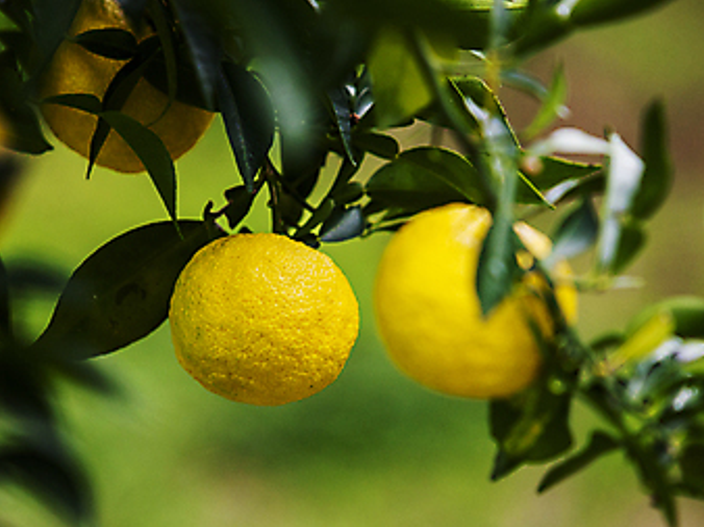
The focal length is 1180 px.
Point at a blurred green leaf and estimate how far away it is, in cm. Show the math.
Location: (123, 288)
Edge pixels: (46, 348), (200, 221)
Apparent size = √((200 − 46)² + (348 − 221)²) = 200 px
True size ≈ 6.1 cm
Distance from the camera = focal length × true size / apparent size = 1180 × 6.1 / 200 = 36.0 cm
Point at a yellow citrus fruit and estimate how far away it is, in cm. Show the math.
Location: (455, 311)
Edge pixels: (398, 232), (528, 384)
Apparent size = √((528 − 398)² + (384 − 232)²) = 200 px
True size ≈ 7.3 cm
Distance from the camera = focal length × true size / apparent size = 1180 × 7.3 / 200 = 43.1 cm
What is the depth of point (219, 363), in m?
0.36
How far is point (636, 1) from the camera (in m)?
0.30
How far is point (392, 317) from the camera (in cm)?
44.4
